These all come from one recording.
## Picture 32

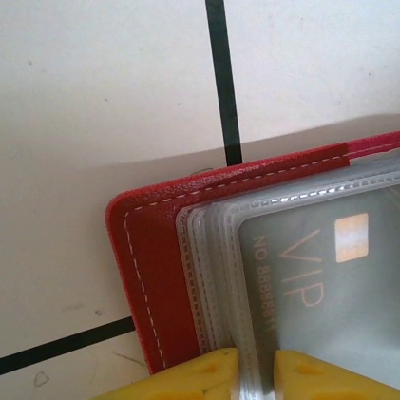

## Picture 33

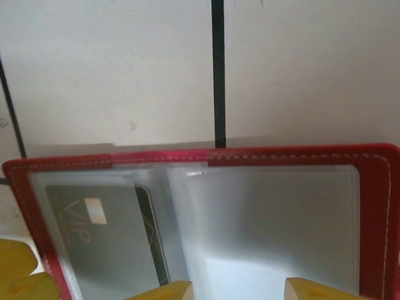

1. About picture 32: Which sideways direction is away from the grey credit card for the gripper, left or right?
left
